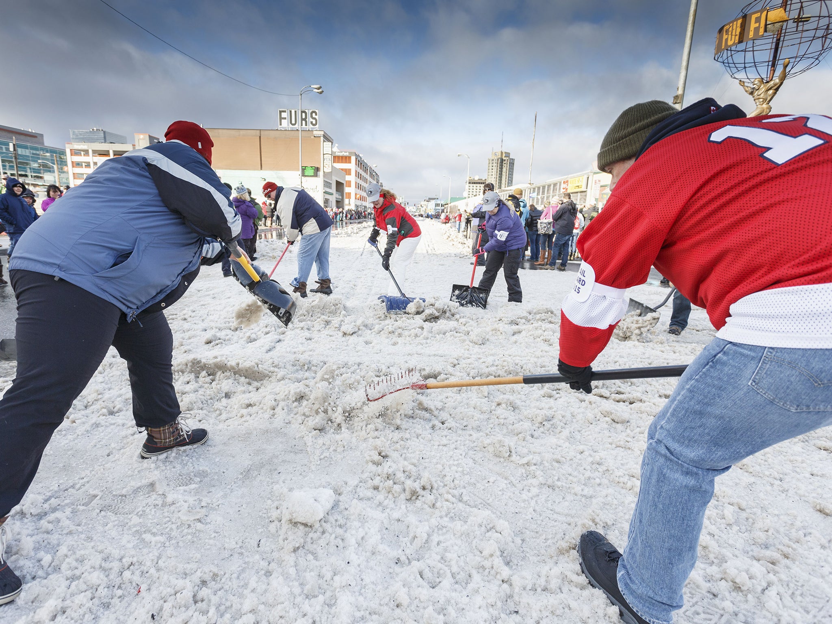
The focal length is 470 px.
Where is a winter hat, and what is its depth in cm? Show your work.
Pixel: (631, 131)
Opposite edges: (598, 162), (666, 101)
Size in pixels = sqrt((666 - 598)**2 + (162 - 101)**2) = 91 px
Real size ~ 25.4 cm
Distance = focal length * real size / size in pixels = 470 * 25.4 / 91 = 131.2 cm
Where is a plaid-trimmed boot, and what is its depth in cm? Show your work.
Pixel: (170, 438)
Opposite edges: (141, 445), (206, 430)
Size in pixels = sqrt((206 - 141)**2 + (445 - 430)**2) = 67 px
Real size ~ 25.3 cm
Distance = focal length * real size / size in pixels = 470 * 25.3 / 67 = 177.5 cm
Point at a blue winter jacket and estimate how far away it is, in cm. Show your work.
Pixel: (134, 227)
Opposite edges: (11, 269), (227, 191)
Size in pixels = sqrt((227 - 11)**2 + (269 - 191)**2) = 230 px
Real size ~ 68.0 cm
Distance = focal length * real size / size in pixels = 470 * 68.0 / 230 = 139.0 cm
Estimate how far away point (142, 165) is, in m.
1.431
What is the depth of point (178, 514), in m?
1.507
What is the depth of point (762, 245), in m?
0.982
